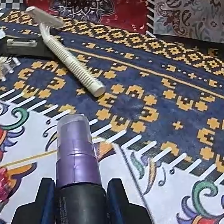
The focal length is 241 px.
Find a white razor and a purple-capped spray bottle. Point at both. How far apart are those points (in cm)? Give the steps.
White razor: pixel (65, 52), depth ≈ 18.1 cm
Purple-capped spray bottle: pixel (82, 204), depth ≈ 10.1 cm
Gap across the image ≈ 9.3 cm
Depth gap = 18.1 − 10.1 = 8.0 cm
Distance = √(gap across the image² + depth gap²) = √(9.3² + 8.0²) = 12.3 cm
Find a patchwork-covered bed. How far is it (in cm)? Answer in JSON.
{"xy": [202, 103], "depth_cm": 15.3}
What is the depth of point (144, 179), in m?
0.128
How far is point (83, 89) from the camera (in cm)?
17.1
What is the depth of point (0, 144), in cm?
15.2
